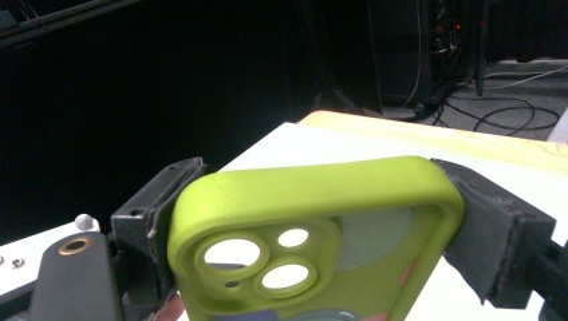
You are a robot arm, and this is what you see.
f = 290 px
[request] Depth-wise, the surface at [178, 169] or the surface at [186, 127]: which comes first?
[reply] The surface at [178, 169].
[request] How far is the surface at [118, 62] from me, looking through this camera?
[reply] Roughly 34.3 inches.
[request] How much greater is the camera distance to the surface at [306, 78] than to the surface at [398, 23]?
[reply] Roughly 9.1 inches.
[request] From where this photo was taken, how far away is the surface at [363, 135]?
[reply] Roughly 20.7 inches.
